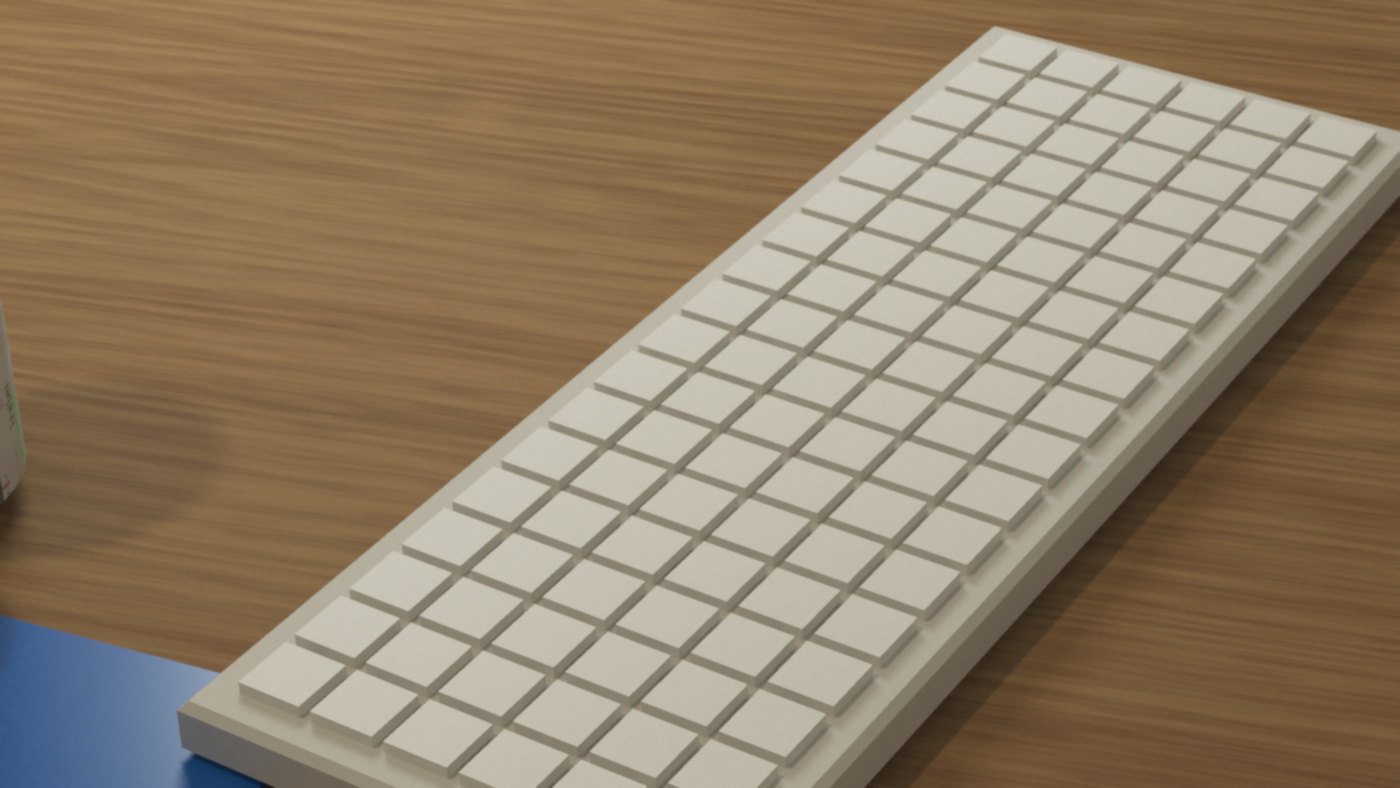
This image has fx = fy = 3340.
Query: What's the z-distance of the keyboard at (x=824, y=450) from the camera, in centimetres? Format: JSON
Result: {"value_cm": 76.6}
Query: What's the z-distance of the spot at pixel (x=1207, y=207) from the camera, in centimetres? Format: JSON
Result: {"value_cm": 85.4}
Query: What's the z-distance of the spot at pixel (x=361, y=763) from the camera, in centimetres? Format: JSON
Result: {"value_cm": 68.2}
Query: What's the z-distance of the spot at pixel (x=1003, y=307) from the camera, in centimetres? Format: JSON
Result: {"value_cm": 81.6}
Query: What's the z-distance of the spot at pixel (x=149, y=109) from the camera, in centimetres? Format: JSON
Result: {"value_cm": 95.1}
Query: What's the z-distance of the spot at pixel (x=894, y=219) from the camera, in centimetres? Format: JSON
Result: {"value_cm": 85.2}
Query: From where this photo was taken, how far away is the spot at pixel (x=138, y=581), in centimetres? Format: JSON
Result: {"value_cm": 76.2}
